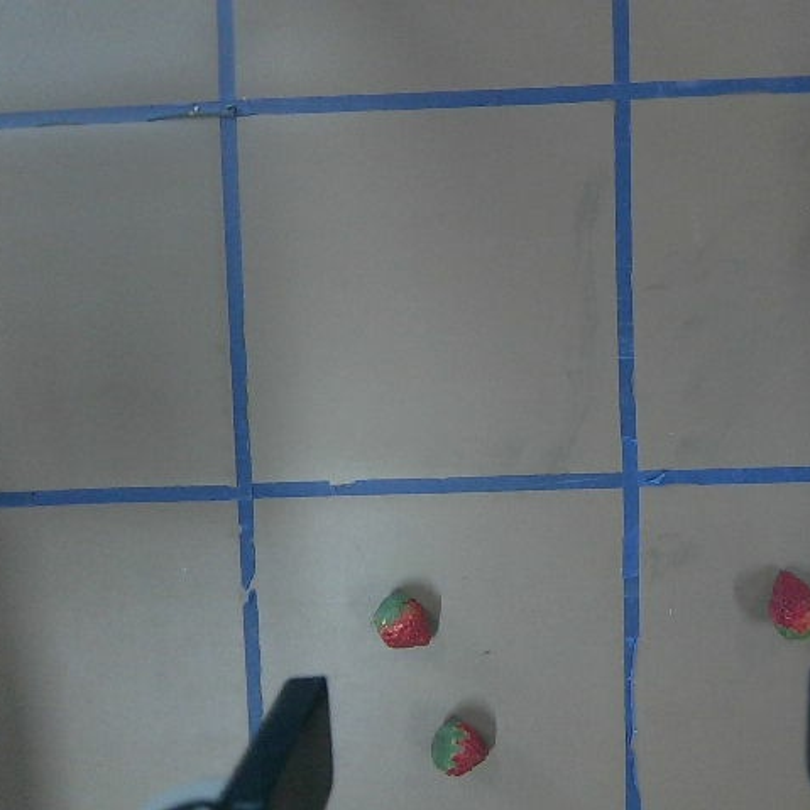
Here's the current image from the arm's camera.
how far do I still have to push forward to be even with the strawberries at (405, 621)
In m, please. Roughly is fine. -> about 0.30 m
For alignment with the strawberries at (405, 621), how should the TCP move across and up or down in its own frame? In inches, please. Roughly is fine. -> left 3 in, down 4 in
